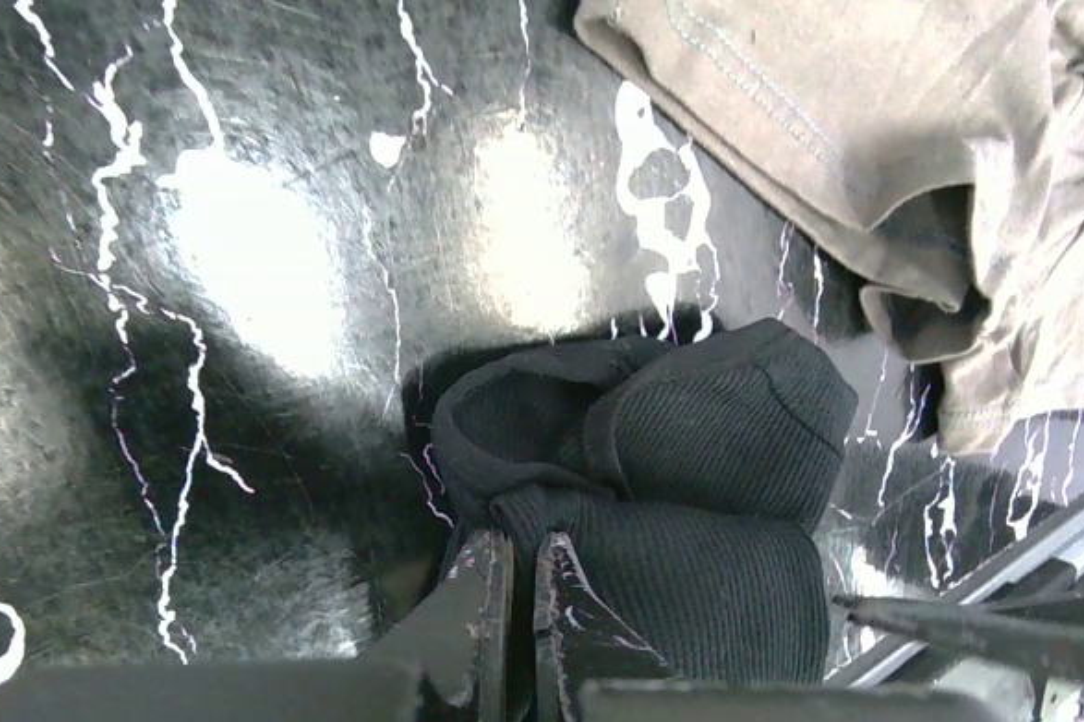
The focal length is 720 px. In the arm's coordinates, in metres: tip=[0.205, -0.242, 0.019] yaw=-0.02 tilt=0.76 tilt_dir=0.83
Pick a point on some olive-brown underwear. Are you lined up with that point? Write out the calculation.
Olive-brown underwear: pixel (830, 130)
Where the gripper would land if lowered vertically: (495, 520)
Error right in the image ≈ 0.089 m
Error up in the image ≈ 0.086 m
Image right, in the arm's axes = (cos(yaw), sin(yaw)) = (cos(-0.02), sin(-0.02)) = (1.000, -0.020)
Image up, in the arm's axes = (-sin(yaw), cos(yaw)) = (0.020, 1.000)
Move = error right · image right + error up · image up = 0.089 · (1.000, -0.020) + 0.086 · (0.020, 1.000) = (0.091, 0.084) m
New position = tip + move = (0.205, -0.242) + (0.091, 0.084) = (0.296, -0.158) m
Length of the move = √(0.091² + 0.084²) = 0.124 m
Lined up (within 0.02 m)? 0.124 ≥ 0.02, so no
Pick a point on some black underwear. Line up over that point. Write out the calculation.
Black underwear: pixel (682, 501)
Where the gripper would land if lowered vertically: (495, 520)
Error right in the image ≈ 0.041 m
Error up in the image ≈ 0.001 m
Image right, in the arm's axes = (cos(yaw), sin(yaw)) = (cos(-0.02), sin(-0.02)) = (1.000, -0.020)
Image up, in the arm's axes = (-sin(yaw), cos(yaw)) = (0.020, 1.000)
Move = error right · image right + error up · image up = 0.041 · (1.000, -0.020) + 0.001 · (0.020, 1.000) = (0.041, 0.000) m
New position = tip + move = (0.205, -0.242) + (0.041, 0.000) = (0.246, -0.242) m
Length of the move = √(0.041² + 0.000²) = 0.041 m
Lined up to begin with (within 0.02 m)? 0.041 ≥ 0.02, so no
